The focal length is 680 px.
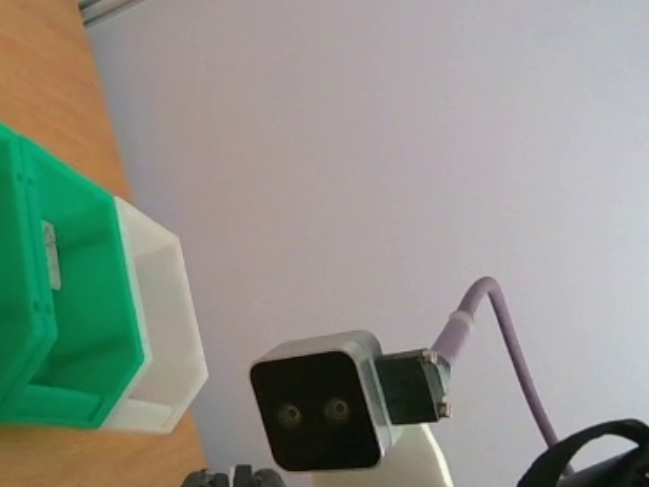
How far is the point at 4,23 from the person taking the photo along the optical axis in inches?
24.29

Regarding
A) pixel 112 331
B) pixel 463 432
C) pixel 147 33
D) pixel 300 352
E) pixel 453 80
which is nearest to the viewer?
pixel 300 352

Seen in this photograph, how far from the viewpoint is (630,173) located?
0.716m

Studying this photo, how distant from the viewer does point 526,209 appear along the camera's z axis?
731 mm

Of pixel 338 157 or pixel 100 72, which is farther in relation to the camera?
pixel 100 72

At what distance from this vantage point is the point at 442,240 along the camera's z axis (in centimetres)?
74.2

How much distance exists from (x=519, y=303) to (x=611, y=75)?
0.245 meters

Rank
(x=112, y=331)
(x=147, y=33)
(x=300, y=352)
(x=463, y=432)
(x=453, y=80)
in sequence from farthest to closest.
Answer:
(x=147, y=33) → (x=453, y=80) → (x=463, y=432) → (x=112, y=331) → (x=300, y=352)

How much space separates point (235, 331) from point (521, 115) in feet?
1.248

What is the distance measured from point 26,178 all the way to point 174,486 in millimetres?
354

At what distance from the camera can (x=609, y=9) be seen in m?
0.736

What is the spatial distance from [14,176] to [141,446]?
299mm

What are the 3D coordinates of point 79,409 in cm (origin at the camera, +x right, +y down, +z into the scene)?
(-17.0, 11.6, 45.2)

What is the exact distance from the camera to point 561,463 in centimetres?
27.4

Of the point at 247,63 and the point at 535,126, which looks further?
the point at 247,63

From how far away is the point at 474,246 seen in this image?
73.7 centimetres

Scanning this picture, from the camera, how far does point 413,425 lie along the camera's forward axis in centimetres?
21.9

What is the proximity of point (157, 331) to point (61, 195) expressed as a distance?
16.3 centimetres

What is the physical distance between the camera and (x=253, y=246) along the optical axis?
0.774m

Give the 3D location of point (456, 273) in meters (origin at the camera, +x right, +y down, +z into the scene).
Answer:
(0.135, 0.032, 0.736)

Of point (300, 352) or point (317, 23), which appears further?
point (317, 23)

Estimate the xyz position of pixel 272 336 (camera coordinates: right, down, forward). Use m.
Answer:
(-0.059, 0.104, 0.760)

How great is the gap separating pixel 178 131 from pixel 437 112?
0.298 m
